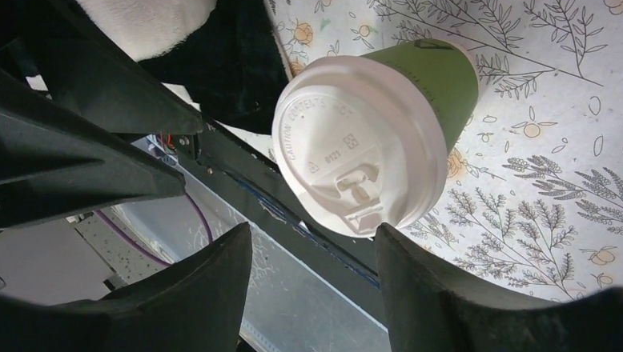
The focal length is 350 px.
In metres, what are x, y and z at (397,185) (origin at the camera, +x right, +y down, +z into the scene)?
(0.036, 0.004, 0.145)

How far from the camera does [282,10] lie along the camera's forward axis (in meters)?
0.29

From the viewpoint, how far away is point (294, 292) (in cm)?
52.4

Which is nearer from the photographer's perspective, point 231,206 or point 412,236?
point 412,236

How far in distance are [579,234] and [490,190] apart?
6.1cm

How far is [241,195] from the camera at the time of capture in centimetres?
47.8

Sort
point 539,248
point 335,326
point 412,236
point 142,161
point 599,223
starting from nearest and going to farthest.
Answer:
point 142,161 < point 599,223 < point 539,248 < point 412,236 < point 335,326

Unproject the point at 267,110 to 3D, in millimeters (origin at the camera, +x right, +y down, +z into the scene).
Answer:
(-42, -61, 326)

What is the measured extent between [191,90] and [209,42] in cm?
6.9

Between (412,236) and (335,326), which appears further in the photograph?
(335,326)

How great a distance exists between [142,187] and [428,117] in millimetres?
127

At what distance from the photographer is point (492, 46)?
0.21 m

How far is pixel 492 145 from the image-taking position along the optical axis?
23.6cm

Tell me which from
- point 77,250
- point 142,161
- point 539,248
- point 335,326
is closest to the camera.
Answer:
point 142,161

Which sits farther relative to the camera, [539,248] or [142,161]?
[539,248]

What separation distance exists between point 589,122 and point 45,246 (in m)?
2.52

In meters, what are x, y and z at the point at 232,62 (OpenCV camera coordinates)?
(-0.070, -0.101, 0.310)

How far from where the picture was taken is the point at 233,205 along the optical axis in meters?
0.51

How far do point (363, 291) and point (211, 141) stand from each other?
27.2 cm

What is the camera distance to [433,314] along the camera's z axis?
7.4 centimetres

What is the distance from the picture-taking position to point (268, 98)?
0.32 metres

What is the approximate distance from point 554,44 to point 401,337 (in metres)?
0.18

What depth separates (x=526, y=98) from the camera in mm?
210
